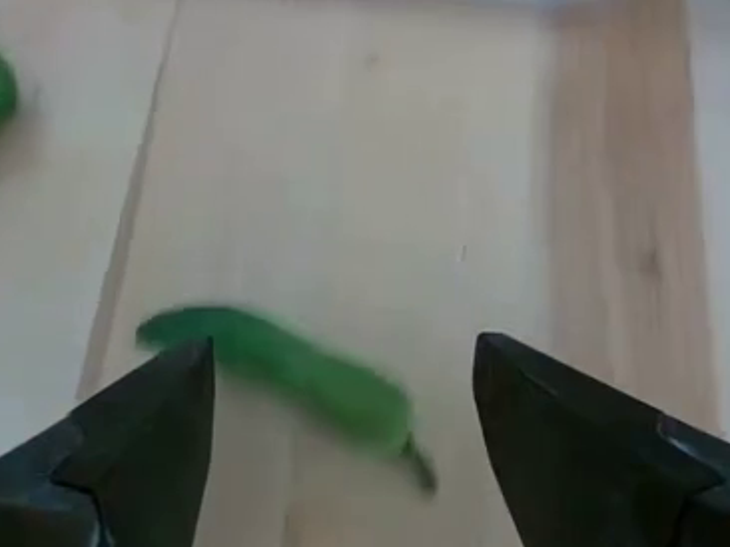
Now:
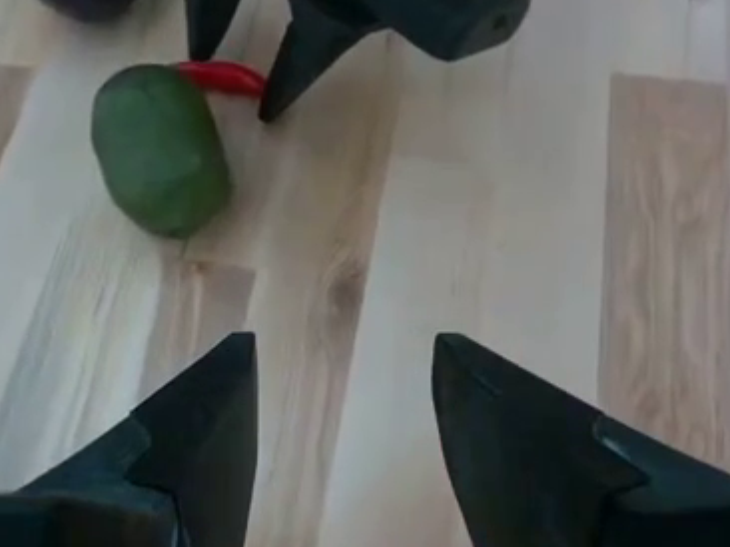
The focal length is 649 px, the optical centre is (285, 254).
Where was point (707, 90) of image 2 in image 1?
out of view
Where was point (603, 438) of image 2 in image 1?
on the gripper
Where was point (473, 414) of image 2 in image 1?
on the gripper
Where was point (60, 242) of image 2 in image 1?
out of view
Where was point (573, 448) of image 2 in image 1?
on the gripper
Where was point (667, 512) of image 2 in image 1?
on the gripper
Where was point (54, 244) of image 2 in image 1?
out of view
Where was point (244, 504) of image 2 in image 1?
on the gripper
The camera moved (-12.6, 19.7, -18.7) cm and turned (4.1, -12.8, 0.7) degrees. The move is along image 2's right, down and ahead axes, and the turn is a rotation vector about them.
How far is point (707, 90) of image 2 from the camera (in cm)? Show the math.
In image 1: out of view, so can't triangulate
Depth by eye ≈ 26.9 cm
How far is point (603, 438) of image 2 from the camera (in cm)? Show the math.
In image 1: it moves with the camera, so can't triangulate
Depth by eye ≈ 6.9 cm
